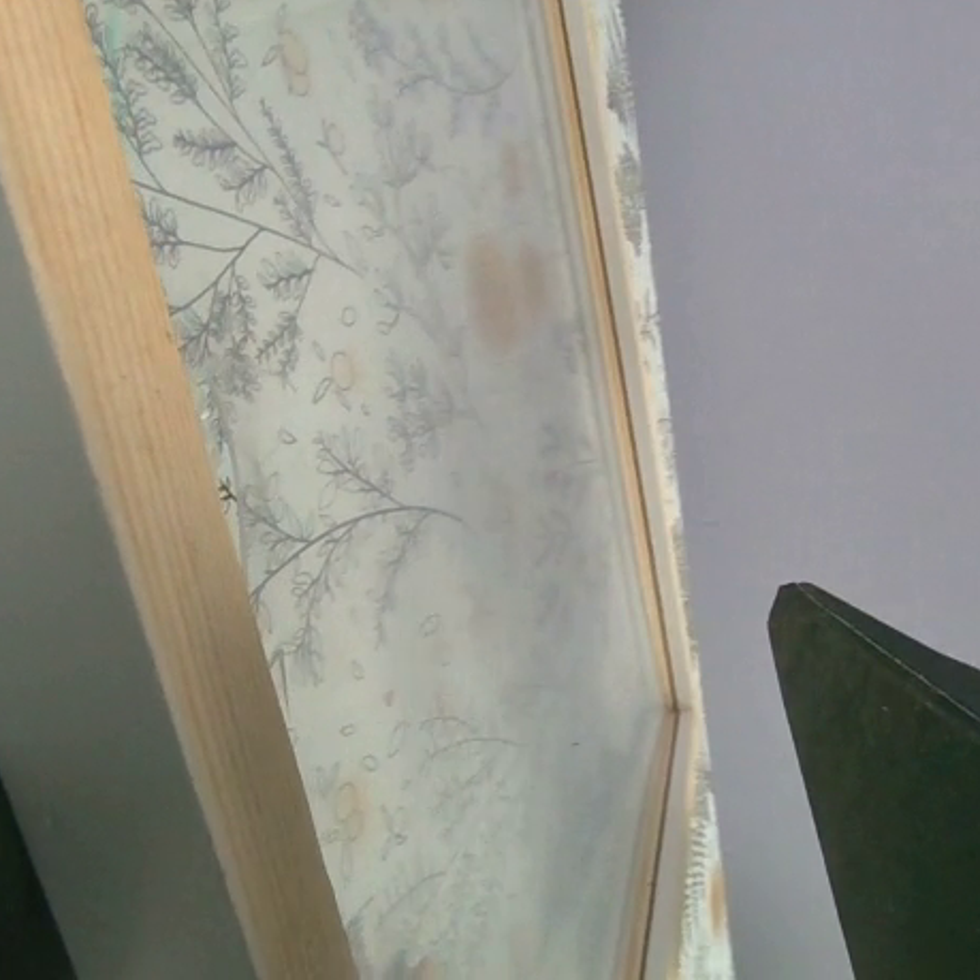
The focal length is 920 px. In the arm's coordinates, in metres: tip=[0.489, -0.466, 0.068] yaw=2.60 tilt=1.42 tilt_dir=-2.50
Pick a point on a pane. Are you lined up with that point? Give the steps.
Pane: pixel (334, 88)
Spot straight below the gripper: (240, 609)
Gap right in the picture ≈ 0.013 m
Gap up in the picture ≈ 0.123 m
Picture right, in the arm's axes = (cos(yaw), sin(yaw)) = (cos(2.60), sin(2.60)) = (-0.857, 0.516)
Picture up, in the arm's axes = (-sin(yaw), cos(yaw)) = (-0.516, -0.857)
Move = gap right * picture right + gap up * picture up = 0.013 * (-0.857, 0.516) + 0.123 * (-0.516, -0.857) = (-0.075, -0.099) m
Target = tip + move = (0.489, -0.466) + (-0.075, -0.099) = (0.414, -0.565) m
Length of the move = sqrt((-0.075)^2 + (-0.099)^2) = 0.124 m
Lined up (within 0.02 m)? 0.124 >= 0.02, so no
